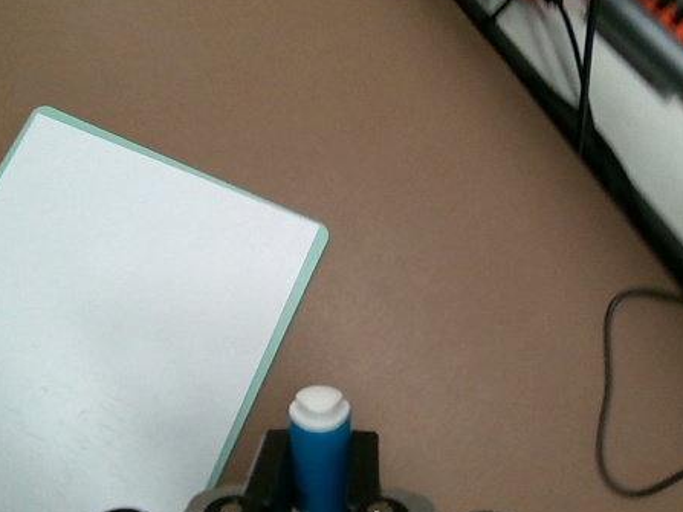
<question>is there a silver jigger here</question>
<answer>No</answer>
